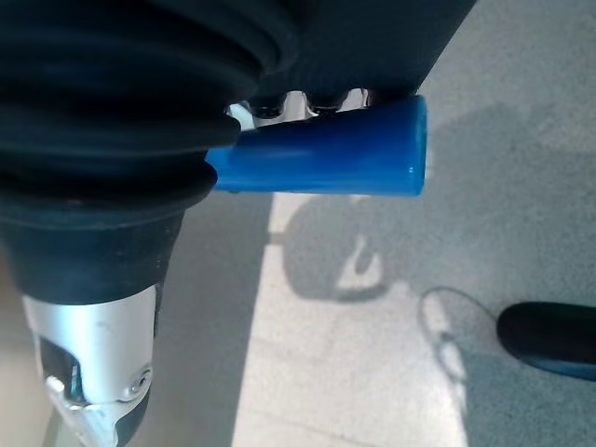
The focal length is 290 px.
> Is the camera closer to the spot at pixel <107, 301> than to the spot at pixel <413, 318>?
Yep.
> Distance of the spot at pixel <121, 369> from the lens?
3 in.
> What's the range from the camera to the spot at pixel <307, 288>?
17 in.
> What's the distance from my viewpoint to the spot at pixel <347, 63>?
3 in.
> Straight-line distance, the spot at pixel <121, 369> to the spot at pixel <412, 363>?
15 in.
> How far back from the lens is the spot at pixel <412, 363>?
15 in.
> Find the real distance, not the image one, between the spot at pixel <129, 250> and the spot at pixel <413, 318>.
16 in.
